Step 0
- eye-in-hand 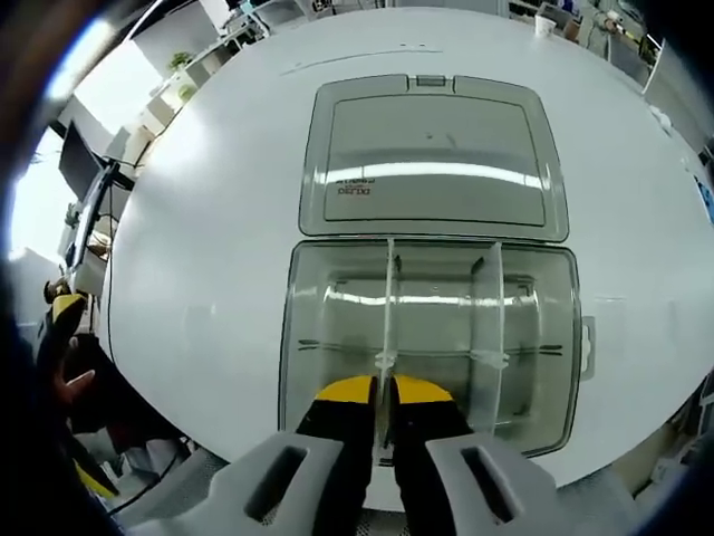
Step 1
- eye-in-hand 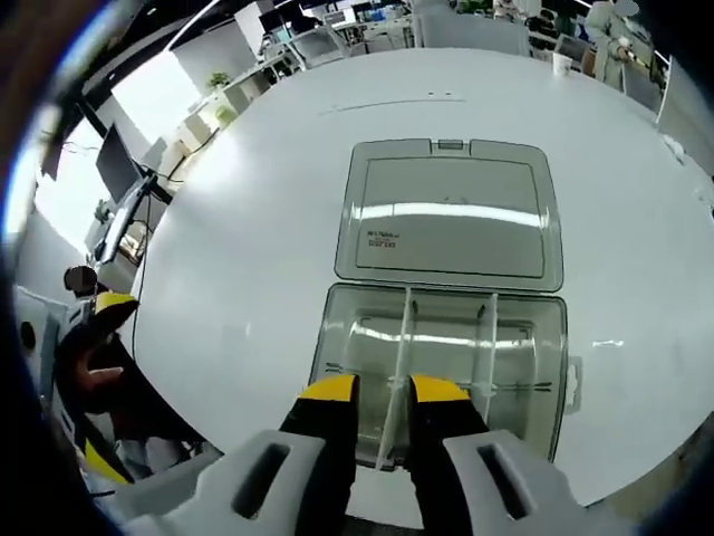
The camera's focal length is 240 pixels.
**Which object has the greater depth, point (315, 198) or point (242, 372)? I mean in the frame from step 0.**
point (242, 372)

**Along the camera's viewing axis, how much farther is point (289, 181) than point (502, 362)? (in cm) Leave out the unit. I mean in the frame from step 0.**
11.3

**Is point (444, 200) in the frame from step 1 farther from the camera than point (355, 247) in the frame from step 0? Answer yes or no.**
Yes

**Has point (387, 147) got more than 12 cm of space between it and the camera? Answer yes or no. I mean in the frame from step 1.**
Yes

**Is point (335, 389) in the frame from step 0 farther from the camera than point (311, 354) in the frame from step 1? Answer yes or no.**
No

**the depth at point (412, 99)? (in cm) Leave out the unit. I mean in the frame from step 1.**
35.0

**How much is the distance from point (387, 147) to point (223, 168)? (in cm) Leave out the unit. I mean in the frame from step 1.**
45.6

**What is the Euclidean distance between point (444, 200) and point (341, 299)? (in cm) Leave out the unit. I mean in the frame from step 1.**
10.1

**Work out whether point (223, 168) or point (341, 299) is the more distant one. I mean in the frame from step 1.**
point (223, 168)

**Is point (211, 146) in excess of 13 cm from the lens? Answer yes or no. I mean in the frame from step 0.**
Yes

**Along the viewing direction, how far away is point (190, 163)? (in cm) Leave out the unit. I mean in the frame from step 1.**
272.6

